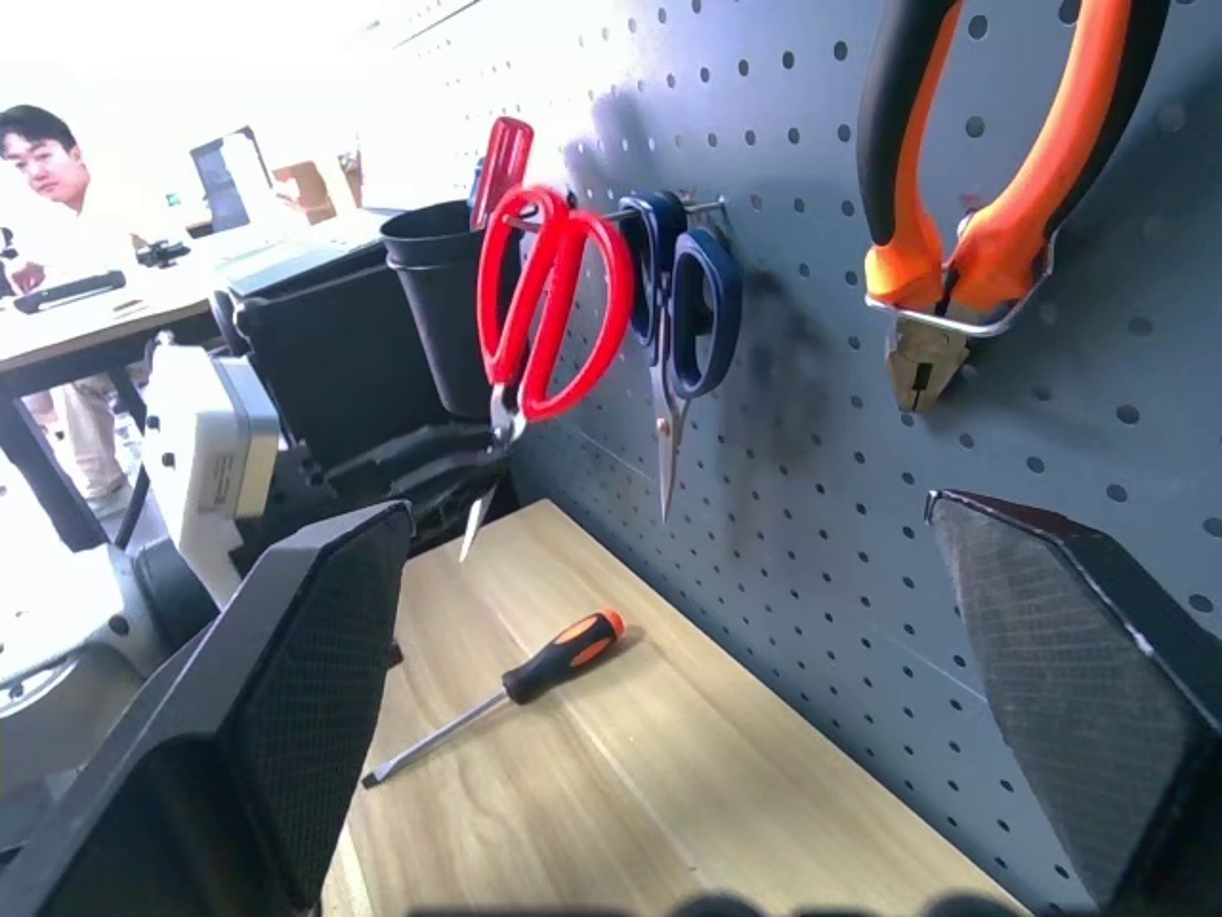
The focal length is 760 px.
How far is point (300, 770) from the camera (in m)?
0.069
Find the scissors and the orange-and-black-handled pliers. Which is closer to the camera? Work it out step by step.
Scissors: pixel (562, 237), depth ≈ 30.1 cm
Orange-and-black-handled pliers: pixel (999, 258), depth ≈ 18.1 cm
Comparison: 18.1 < 30.1
Answer: orange-and-black-handled pliers
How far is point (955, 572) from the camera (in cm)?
10.1
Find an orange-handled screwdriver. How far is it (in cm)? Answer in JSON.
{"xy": [583, 640], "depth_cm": 47.2}
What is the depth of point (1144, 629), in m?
0.066
